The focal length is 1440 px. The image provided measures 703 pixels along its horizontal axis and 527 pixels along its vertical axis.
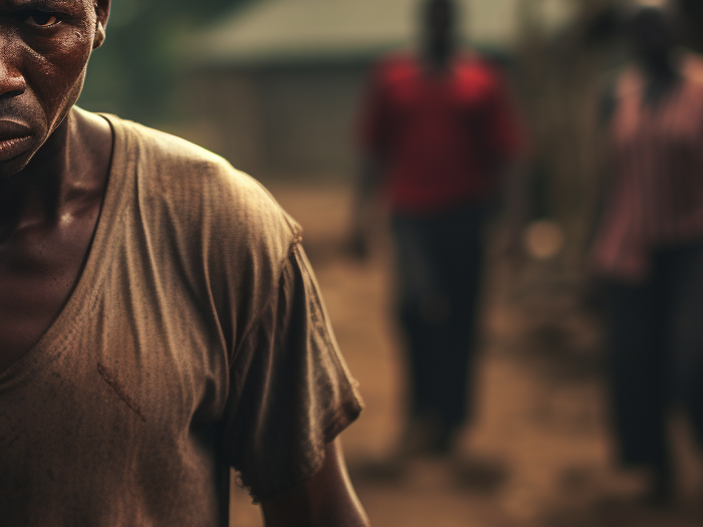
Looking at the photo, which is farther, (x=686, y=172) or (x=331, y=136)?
(x=331, y=136)

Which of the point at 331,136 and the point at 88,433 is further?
the point at 331,136

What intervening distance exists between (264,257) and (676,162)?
461cm

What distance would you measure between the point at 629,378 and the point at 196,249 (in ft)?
16.3

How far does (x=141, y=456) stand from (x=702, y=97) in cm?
480

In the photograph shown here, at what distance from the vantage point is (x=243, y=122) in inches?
1174

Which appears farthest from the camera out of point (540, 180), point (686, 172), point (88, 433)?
point (540, 180)

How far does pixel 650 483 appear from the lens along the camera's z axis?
6.17m

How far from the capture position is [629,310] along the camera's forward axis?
6.15 metres

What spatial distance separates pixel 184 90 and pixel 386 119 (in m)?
43.4

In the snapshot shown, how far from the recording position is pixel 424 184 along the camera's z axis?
6.69 meters

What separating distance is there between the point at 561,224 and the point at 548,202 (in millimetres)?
1289

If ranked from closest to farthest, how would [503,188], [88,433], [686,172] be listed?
[88,433]
[686,172]
[503,188]

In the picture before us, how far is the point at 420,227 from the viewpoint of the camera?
6.77 m

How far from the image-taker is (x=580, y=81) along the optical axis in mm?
19105

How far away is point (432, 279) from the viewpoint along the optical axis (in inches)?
266

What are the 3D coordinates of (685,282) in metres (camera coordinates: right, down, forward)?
(1.34, 0.08, 5.95)

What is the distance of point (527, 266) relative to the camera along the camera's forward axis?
14.9m

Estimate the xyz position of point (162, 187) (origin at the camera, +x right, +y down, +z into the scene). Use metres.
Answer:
(-0.19, -0.08, 1.47)

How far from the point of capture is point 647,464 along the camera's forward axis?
6223 millimetres

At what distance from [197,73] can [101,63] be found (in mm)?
21467

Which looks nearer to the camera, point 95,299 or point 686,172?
point 95,299

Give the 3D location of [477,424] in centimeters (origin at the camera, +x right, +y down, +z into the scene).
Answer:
(71, 91, 818)
